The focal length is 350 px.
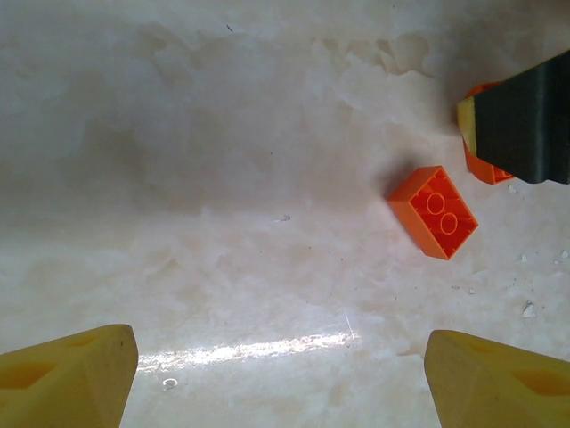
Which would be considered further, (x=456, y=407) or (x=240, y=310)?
(x=240, y=310)

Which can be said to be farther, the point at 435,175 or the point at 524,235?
the point at 524,235

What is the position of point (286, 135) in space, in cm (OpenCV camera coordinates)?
(0.4, -4.5, 19.3)

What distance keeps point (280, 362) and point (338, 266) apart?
0.213ft

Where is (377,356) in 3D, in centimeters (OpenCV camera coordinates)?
(6.3, 8.9, 22.3)

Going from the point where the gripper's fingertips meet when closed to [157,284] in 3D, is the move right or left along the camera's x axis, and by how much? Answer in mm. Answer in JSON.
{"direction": "left", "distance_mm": 62}

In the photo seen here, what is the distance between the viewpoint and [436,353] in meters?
0.089

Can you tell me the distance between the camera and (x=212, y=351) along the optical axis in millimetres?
186

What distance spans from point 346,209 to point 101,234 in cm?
13.2

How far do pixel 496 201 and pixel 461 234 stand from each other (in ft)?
0.208

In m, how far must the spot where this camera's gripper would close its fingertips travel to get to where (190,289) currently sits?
0.099

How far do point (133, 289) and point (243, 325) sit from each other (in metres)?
0.061

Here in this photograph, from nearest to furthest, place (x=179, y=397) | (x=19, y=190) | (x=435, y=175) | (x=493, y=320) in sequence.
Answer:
(x=19, y=190), (x=179, y=397), (x=435, y=175), (x=493, y=320)

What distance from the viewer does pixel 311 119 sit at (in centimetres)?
19.7

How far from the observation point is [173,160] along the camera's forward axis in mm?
174

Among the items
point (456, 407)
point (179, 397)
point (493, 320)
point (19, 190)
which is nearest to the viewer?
point (456, 407)

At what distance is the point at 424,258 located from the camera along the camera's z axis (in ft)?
0.758

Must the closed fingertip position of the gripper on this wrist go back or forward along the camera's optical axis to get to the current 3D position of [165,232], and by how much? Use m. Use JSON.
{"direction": "forward", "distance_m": 0.081}

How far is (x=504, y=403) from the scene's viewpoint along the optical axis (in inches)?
2.49

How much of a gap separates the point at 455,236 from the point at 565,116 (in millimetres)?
82

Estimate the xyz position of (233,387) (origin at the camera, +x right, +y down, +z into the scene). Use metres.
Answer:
(-0.025, 0.094, 0.192)

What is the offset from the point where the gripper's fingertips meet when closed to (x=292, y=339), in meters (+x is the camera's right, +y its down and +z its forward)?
(0.007, 0.036, 0.108)

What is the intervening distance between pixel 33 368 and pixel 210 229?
0.115 m

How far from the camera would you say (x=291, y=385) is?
204 millimetres

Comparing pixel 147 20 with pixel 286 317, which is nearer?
pixel 147 20

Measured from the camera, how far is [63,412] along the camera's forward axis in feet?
0.212

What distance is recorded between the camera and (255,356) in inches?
7.67
